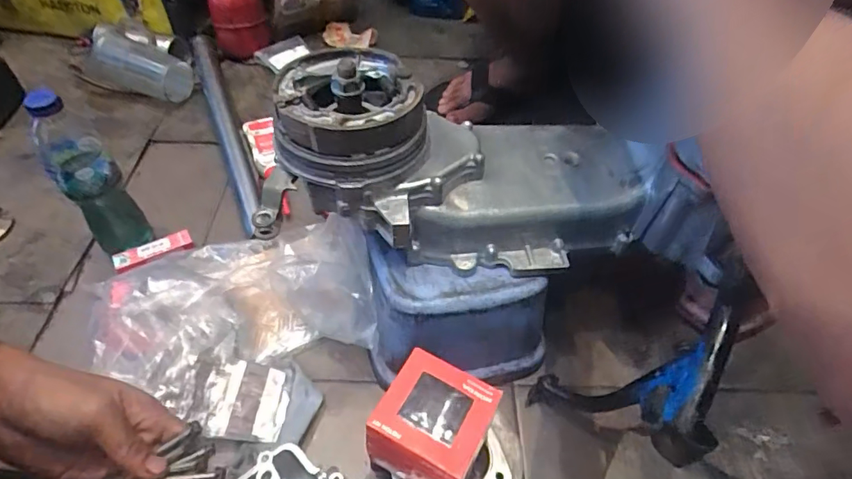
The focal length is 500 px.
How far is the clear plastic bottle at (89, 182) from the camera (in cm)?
60.0
